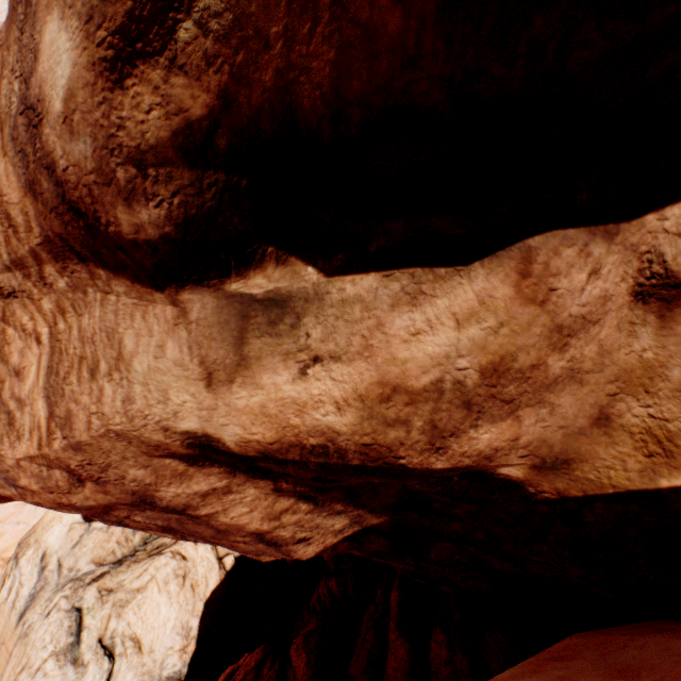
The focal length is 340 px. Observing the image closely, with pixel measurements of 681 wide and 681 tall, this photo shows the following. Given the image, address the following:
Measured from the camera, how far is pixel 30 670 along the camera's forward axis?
9578 millimetres

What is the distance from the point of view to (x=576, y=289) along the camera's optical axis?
8.38 ft

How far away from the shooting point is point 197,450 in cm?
353

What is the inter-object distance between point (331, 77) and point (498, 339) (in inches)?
78.7

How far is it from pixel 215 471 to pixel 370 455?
224cm

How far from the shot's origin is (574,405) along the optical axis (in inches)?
107

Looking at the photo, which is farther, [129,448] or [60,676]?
[60,676]

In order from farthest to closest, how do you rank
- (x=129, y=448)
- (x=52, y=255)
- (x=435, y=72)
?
(x=129, y=448) → (x=52, y=255) → (x=435, y=72)

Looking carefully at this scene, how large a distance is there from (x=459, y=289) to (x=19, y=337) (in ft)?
15.0

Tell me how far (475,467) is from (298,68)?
3077 mm

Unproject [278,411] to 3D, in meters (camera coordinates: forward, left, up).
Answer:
(2.97, 0.54, -0.62)

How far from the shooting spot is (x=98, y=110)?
88.0 inches

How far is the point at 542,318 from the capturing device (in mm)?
2506

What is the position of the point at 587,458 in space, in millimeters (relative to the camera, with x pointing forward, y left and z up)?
(2736, -1988, -945)

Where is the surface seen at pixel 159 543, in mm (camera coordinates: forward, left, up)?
(13773, 7339, -8199)

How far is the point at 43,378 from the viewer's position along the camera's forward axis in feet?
12.0

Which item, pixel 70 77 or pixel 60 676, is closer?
pixel 70 77

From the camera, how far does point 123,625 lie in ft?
36.4

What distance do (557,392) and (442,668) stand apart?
7628mm

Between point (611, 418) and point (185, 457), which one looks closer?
point (611, 418)

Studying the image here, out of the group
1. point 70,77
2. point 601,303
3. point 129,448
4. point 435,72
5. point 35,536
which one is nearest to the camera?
point 435,72

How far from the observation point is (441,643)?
24.3ft

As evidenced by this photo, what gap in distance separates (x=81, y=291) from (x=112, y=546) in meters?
13.6
